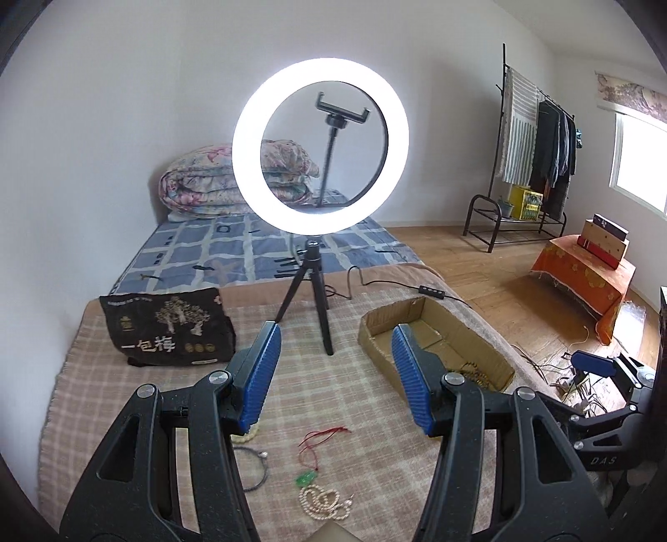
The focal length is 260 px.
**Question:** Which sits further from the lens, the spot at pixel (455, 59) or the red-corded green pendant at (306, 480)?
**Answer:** the spot at pixel (455, 59)

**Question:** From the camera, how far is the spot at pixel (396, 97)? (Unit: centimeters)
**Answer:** about 30.4 cm

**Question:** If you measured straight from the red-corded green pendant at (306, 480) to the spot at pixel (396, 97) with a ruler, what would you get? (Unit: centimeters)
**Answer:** about 52.8 cm

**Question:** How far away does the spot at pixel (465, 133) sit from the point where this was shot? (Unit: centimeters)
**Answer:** about 174.9 cm

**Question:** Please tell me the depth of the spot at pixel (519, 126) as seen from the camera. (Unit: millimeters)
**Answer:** about 1406 mm

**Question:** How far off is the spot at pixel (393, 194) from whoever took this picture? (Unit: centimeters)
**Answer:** about 187.0 cm

